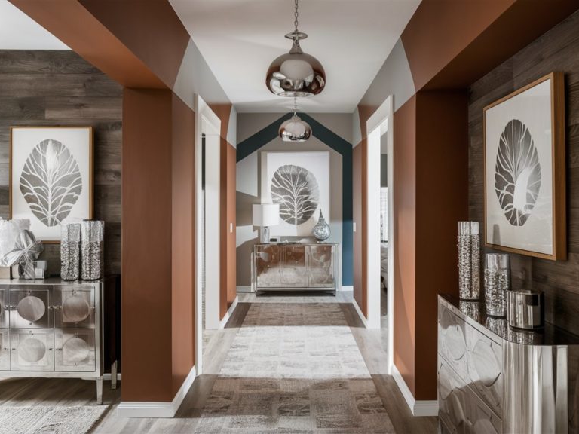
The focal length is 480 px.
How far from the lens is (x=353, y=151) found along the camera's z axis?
6570 mm

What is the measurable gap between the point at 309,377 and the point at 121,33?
2746mm

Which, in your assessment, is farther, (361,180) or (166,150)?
(361,180)

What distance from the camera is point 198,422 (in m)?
3.00

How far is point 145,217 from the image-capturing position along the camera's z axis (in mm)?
3084

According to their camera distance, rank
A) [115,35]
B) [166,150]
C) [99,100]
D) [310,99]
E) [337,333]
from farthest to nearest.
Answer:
[310,99] > [337,333] > [99,100] > [166,150] > [115,35]

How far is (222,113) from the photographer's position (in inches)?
211

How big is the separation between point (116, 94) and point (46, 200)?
970mm

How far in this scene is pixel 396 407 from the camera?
10.6ft

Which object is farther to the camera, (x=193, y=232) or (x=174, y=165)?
(x=193, y=232)

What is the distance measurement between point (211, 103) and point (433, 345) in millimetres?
2937

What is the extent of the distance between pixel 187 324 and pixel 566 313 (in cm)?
247

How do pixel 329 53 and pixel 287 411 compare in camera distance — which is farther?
pixel 329 53

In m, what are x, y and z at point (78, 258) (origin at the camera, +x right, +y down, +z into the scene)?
(-1.46, 0.28, 3.36)

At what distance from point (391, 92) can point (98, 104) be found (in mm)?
2295

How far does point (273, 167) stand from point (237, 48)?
3.47 m

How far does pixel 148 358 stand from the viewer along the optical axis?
10.1 ft

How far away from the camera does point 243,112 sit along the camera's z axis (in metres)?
7.03

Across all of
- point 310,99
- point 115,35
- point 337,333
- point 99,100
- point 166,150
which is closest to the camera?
point 115,35

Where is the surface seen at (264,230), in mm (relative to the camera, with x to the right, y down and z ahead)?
(-358, 204, 7057)

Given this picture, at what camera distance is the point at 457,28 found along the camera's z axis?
2.35 metres

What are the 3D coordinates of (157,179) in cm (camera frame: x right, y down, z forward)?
(-84, -24, 307)

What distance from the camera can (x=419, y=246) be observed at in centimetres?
311
